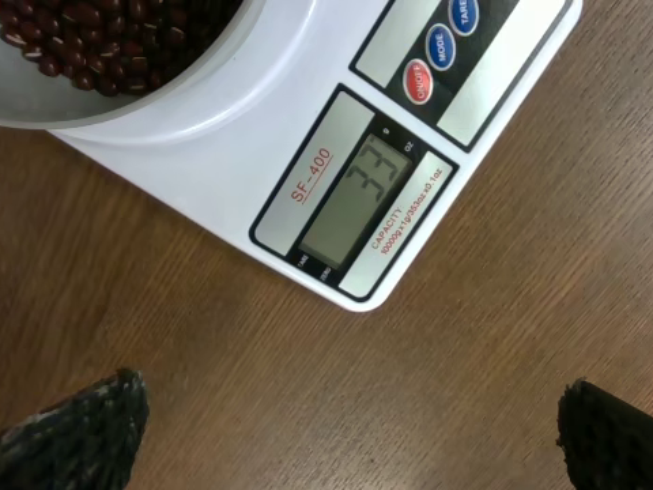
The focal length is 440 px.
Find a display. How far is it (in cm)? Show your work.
Position in the image: (380, 165)
Opposite edges: (319, 259), (391, 148)
Size in pixels = √((391 - 319)² + (259 - 148)²) = 132 px
True size ≈ 5.1 cm
Distance = focal length × true size / size in pixels = 440 × 5.1 / 132 = 17.0 cm
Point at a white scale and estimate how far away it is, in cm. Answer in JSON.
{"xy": [313, 150], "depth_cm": 16.5}
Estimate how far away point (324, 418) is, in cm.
21.2
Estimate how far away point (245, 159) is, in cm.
16.4
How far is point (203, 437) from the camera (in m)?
0.21
